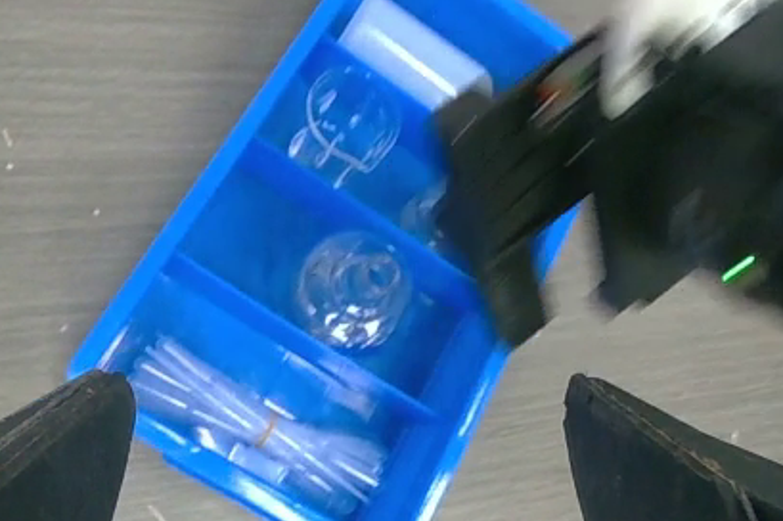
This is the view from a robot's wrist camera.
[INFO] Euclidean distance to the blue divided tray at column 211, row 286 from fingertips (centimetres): 28.4
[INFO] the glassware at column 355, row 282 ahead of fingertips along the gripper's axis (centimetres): 19.2
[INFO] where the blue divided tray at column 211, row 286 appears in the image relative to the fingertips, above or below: above
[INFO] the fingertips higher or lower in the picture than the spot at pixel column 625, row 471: higher
